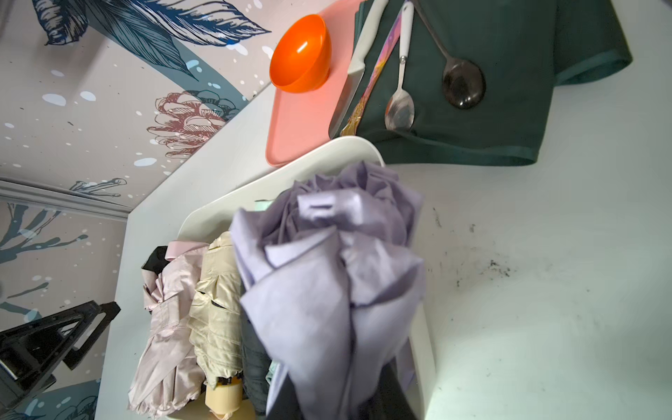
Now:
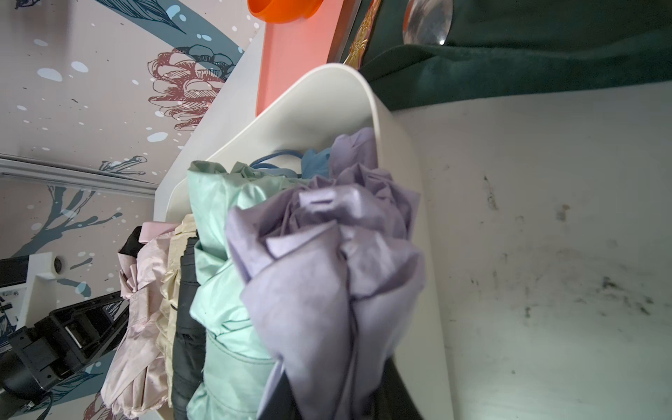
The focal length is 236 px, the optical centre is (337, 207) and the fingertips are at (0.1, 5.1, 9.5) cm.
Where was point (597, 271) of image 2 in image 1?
[488, 257]
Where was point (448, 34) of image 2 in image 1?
[412, 124]
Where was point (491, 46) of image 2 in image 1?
[435, 139]
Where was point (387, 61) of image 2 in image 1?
[376, 135]
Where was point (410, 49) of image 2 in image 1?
[390, 132]
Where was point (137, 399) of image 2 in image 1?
[167, 396]
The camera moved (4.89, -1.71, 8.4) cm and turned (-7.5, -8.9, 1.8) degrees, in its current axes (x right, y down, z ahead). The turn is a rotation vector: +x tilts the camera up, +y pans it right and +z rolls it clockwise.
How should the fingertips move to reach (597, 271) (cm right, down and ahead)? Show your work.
In image 1: (488, 257)
Lens distortion: small
Corrected for the turn = (488, 257) rotated by (7.5, 8.9, -1.8) degrees = (543, 224)
Parallax in x = 543 - 597 = -54 px
Pixels from centre = 543 - 337 = 206 px
Depth = (focal length * move right - pixels from centre * move ahead) / parallax = (236 * 4.89 - 206 * 8.4) / (-54) = (1154.04 - 1730.4) / (-54) = -576.36 / (-54) = 10.7 cm
Right of the camera ~ 11.9 cm
Down from the camera ~ 2.7 cm
Offset = (right, down, depth) - fingertips = (11.9, 2.7, 10.7) - (0.1, 5.1, 9.5) = (11.8, -2.4, 1.2) cm
Between the fingers? no
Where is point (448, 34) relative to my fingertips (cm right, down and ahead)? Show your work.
In image 1: (412, 124)
Lens distortion: small
Corrected for the turn = (412, 124) rotated by (7.5, 8.9, -1.8) degrees = (457, 77)
Parallax in y = 77 - 34 = 43 px
Pixels from centre = 77 - 207 = -130 px
Depth = (focal length * move down - pixels from centre * move ahead) / parallax = (236 * (-1.71) - (-130) * 8.4) / 43 = (-403.56 - (-1092)) / 43 = 688.44 / 43 = 16.0 cm
Right of the camera ~ 7.6 cm
Down from the camera ~ -11.0 cm
Offset = (right, down, depth) - fingertips = (7.6, -11.0, 16.0) - (0.1, 5.1, 9.5) = (7.5, -16.1, 6.5) cm
Between the fingers? no
